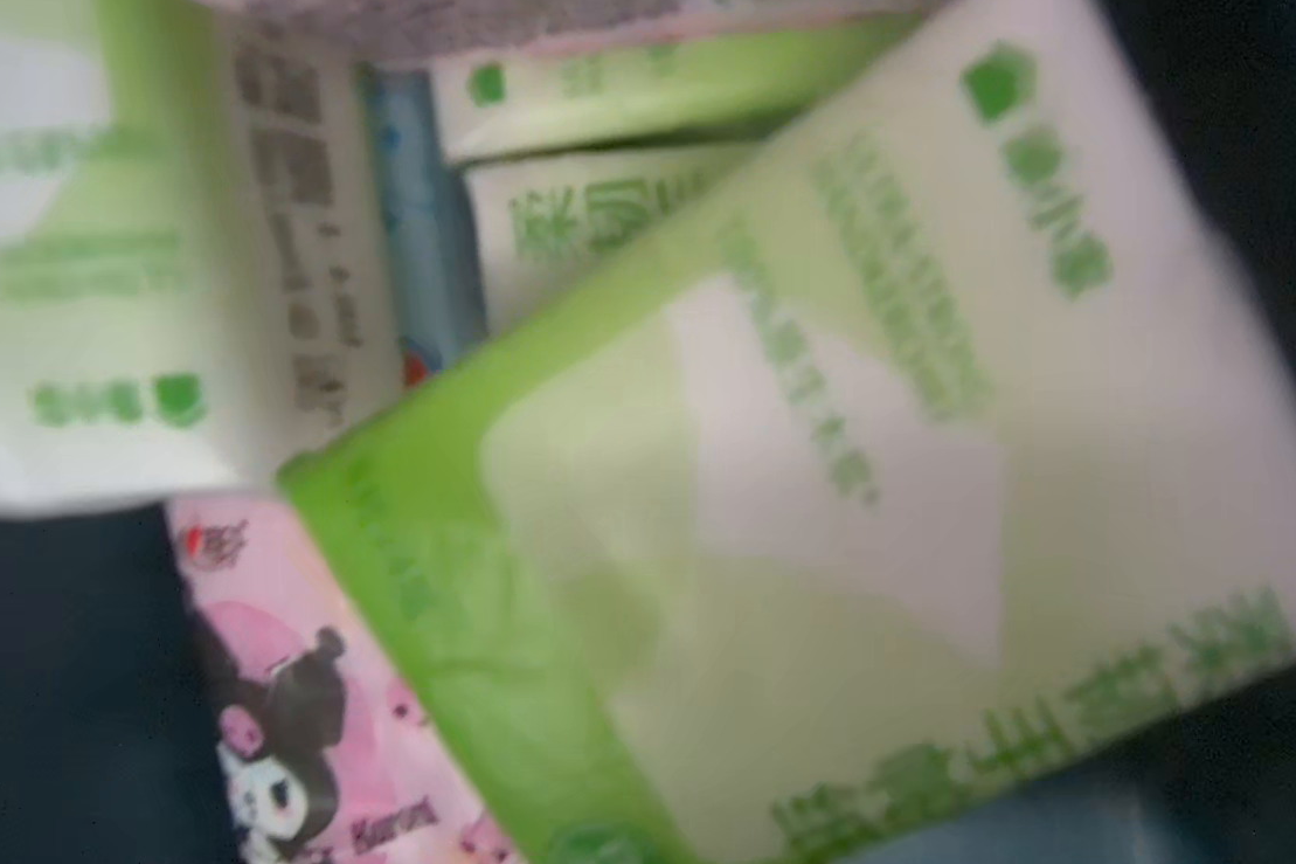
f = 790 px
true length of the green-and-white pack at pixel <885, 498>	0.066 meters
